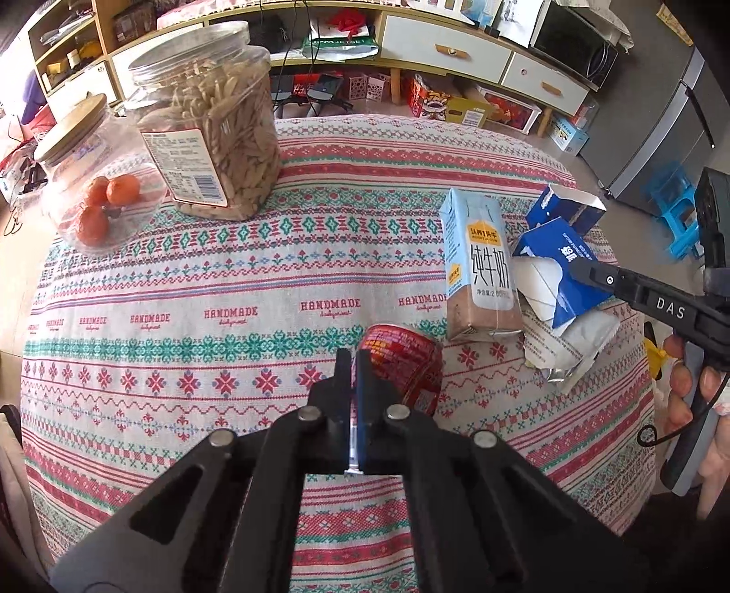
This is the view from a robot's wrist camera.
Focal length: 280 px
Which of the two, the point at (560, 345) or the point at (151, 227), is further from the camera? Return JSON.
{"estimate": "point at (151, 227)"}
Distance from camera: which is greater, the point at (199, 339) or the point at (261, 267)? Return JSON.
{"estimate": "point at (261, 267)"}
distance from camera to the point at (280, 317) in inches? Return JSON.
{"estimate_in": 7.2}
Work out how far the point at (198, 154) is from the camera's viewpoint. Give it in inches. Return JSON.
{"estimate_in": 5.9}
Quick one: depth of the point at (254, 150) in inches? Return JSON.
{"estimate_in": 7.4}
